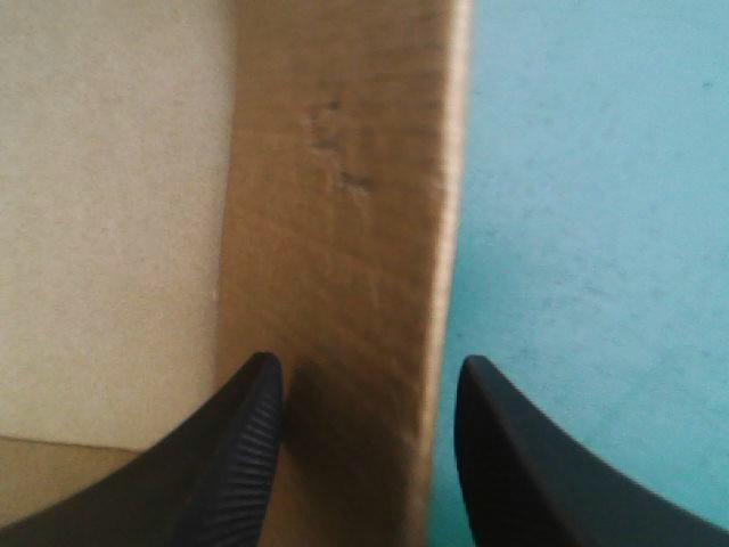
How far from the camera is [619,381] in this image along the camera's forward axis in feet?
0.62

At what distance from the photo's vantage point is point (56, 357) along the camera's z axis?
0.19 metres

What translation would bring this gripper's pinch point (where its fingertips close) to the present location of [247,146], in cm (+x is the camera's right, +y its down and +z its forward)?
(-3.5, -6.2, 4.3)

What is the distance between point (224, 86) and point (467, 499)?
140 millimetres

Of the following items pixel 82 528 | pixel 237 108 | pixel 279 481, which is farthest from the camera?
pixel 237 108

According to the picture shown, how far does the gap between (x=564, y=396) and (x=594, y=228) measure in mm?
56

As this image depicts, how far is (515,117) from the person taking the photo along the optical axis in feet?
0.60

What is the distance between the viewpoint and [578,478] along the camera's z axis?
0.249 feet

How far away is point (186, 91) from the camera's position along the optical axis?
0.18 meters

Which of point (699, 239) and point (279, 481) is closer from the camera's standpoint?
point (279, 481)

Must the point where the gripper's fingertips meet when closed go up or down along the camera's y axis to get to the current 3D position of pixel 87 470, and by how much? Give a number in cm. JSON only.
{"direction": "down", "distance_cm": 4.4}

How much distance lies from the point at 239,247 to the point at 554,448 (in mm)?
111

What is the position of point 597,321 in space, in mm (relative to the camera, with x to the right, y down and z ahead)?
(77, 25, 187)

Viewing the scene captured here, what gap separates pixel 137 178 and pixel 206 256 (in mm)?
34

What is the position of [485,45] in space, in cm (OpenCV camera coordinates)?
(3.9, -6.5, 18.2)

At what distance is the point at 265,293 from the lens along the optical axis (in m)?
0.15

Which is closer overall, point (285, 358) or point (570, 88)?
point (285, 358)

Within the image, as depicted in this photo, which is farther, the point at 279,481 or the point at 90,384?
the point at 90,384

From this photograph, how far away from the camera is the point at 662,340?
186 millimetres

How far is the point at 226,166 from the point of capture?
18.5 centimetres

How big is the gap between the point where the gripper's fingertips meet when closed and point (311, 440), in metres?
0.02

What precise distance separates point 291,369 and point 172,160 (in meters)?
0.09

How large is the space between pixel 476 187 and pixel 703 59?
3.22 inches

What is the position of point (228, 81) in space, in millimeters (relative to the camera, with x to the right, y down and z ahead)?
(-43, -53, 179)

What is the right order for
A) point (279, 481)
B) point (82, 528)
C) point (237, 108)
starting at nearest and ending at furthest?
point (82, 528) < point (279, 481) < point (237, 108)

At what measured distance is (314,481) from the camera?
0.408ft

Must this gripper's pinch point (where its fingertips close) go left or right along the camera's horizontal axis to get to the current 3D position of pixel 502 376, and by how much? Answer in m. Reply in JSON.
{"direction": "right", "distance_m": 0.025}
